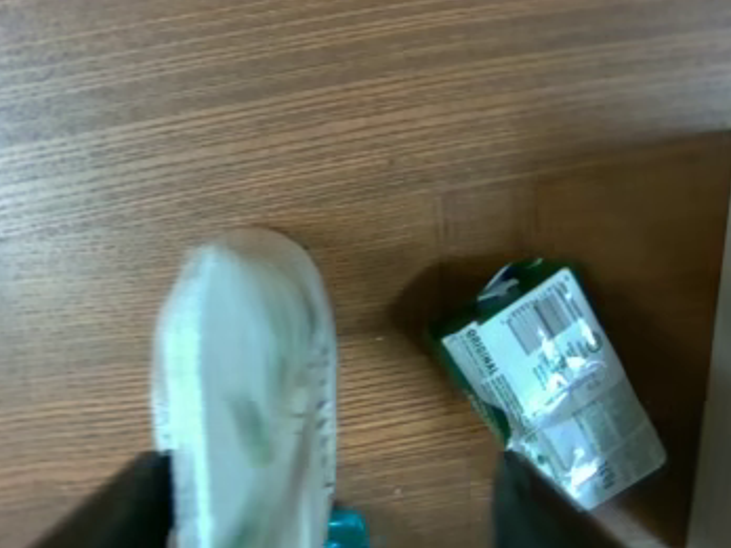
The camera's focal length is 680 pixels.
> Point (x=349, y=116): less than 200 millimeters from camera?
No
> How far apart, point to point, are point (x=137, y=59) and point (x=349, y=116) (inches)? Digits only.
3.1
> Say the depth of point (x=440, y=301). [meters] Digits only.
0.268
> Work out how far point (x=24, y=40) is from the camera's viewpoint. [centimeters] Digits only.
23.5
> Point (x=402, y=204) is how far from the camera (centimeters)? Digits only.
26.0
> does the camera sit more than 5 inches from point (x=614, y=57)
Yes
